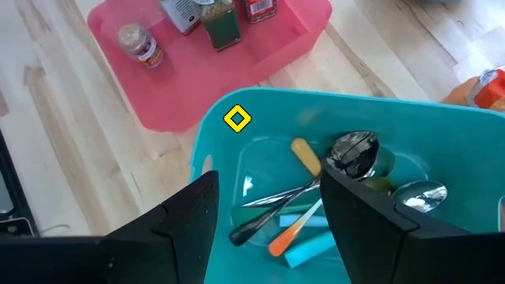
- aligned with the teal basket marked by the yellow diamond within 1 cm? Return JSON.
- {"estimate": false}
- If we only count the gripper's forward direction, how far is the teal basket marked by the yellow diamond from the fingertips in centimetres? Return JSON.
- {"estimate_cm": 16.1}
